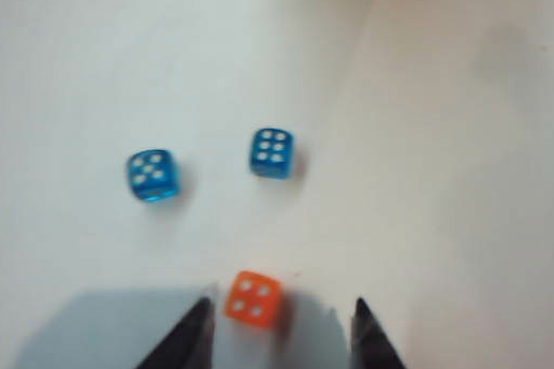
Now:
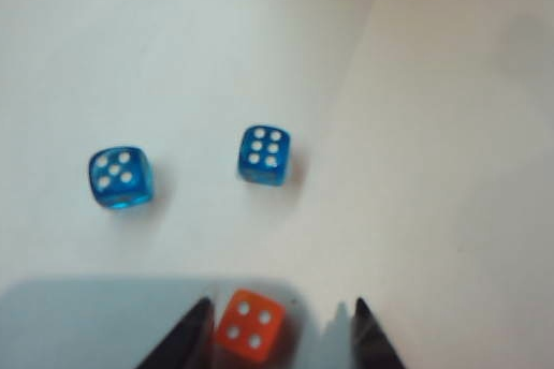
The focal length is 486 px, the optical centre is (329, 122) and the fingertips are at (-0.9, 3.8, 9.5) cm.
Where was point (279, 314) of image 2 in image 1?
[276, 287]
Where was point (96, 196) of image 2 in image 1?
[133, 191]
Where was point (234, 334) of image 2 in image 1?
[238, 306]
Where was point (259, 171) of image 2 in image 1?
[267, 166]
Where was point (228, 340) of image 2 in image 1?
[233, 312]
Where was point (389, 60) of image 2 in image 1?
[380, 69]
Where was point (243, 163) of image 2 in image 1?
[253, 160]
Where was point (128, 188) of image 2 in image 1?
[159, 183]
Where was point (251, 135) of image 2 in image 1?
[259, 136]
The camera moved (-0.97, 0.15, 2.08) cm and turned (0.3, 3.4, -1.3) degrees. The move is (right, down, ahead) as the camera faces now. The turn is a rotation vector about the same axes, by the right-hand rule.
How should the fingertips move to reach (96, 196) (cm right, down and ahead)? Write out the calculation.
Same point in image 1: (133, 191)
Lens distortion: small
With the camera's turn undone = (133, 191) rotated by (-0.3, -3.4, 1.3) degrees = (97, 191)
Shift in y = 191 - 196 = -5 px, too small to triangulate
Estimated depth ≈ 11.1 cm
Right of the camera = (x - centre x) × depth / focal length = (96 - 329) × 11.1 / 486 = -5.3 cm
Down from the camera = (y - centre y) × depth / focal length = (196 - 122) × 11.1 / 486 = 1.7 cm
From the fingertips = (right, down, depth) - fingertips = (-5.3, 1.7, 11.1) - (-0.9, 3.8, 9.5) = (-4.4, -2.1, 1.6) cm
Would closing now pinch that exact spot? no
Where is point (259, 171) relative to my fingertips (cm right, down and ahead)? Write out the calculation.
Same point in image 1: (267, 166)
Lens distortion: small
With the camera's turn undone = (267, 166) rotated by (-0.3, -3.4, 1.3) degrees = (236, 167)
Shift in x = 236 - 259 = -23 px
Pixels from centre = 236 - 329 = -93 px
Depth = (focal length × move right - pixels from centre × move ahead) / shift = (486 × (-0.97) - (-93) × 2.08) / (-23) = (-471.42 - (-193.44)) / (-23) = -277.98 / (-23) = 12.1 cm
Right of the camera = (x - centre x) × depth / focal length = (259 - 329) × 12.1 / 486 = -1.7 cm
Down from the camera = (y - centre y) × depth / focal length = (171 - 122) × 12.1 / 486 = 1.2 cm
From the fingertips = (right, down, depth) - fingertips = (-1.7, 1.2, 12.1) - (-0.9, 3.8, 9.5) = (-0.8, -2.6, 2.6) cm
Would closing now pinch that exact spot? no
